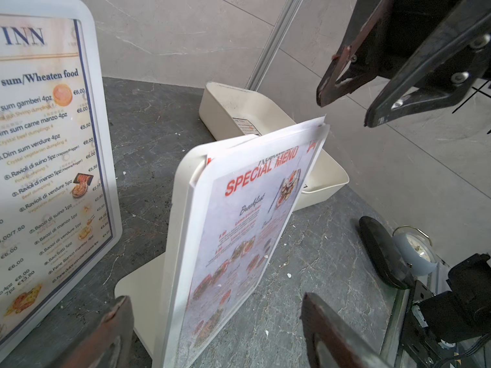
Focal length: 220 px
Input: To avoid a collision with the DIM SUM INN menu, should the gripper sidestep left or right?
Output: Right.
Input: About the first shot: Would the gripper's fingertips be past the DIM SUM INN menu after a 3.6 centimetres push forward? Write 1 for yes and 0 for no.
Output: 0
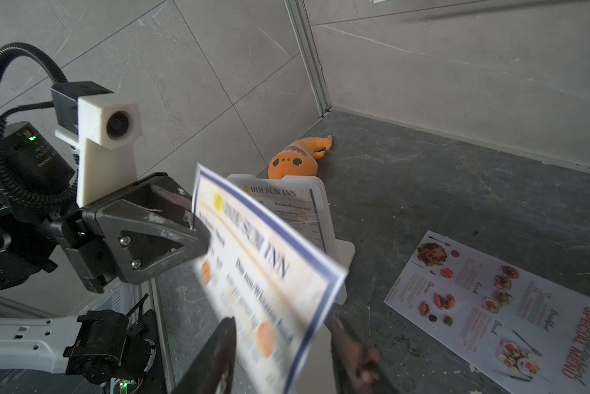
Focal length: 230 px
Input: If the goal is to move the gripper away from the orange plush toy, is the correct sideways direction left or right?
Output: Left.
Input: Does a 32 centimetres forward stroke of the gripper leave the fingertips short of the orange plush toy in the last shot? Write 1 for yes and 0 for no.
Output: 1
